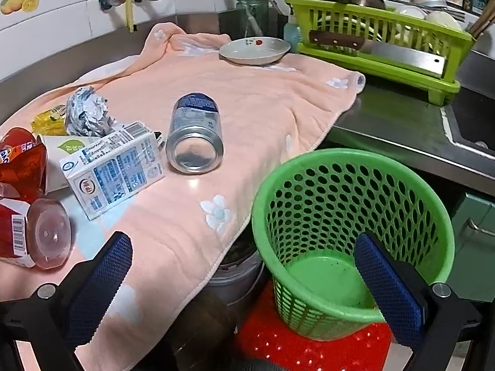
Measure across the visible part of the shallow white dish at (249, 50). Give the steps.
Real size: about 18.0 cm
Edge pixels: (219, 51), (288, 51)
Apparent size = 288 - 219 = 69 px
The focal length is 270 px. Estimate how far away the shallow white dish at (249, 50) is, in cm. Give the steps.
Distance = focal length * real size / apparent size = 270 * 18.0 / 69 = 70.4 cm
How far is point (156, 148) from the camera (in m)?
0.29
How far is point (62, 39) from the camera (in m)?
0.52
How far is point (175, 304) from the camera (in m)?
0.23
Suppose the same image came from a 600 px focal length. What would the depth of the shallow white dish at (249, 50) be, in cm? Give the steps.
Distance = focal length * real size / apparent size = 600 * 18.0 / 69 = 156.5 cm
